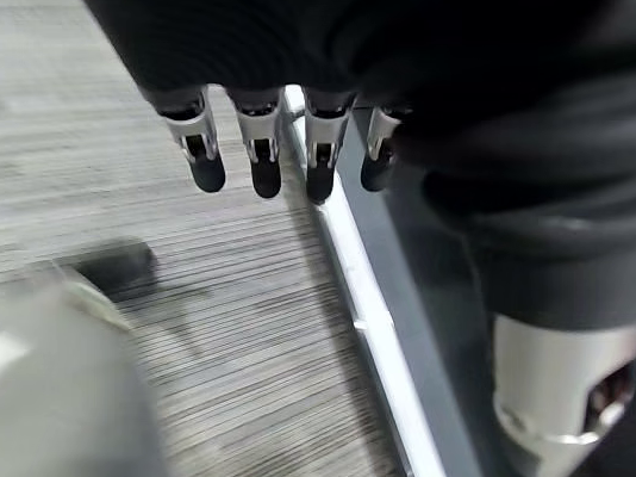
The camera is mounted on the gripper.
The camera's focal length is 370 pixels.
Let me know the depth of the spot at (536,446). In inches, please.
2.5in
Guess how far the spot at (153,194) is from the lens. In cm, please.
65.3cm
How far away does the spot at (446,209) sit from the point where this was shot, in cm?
6.2cm
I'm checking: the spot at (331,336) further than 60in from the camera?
no
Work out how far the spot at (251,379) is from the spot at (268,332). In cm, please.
8.4cm
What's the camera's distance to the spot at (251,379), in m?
0.593m
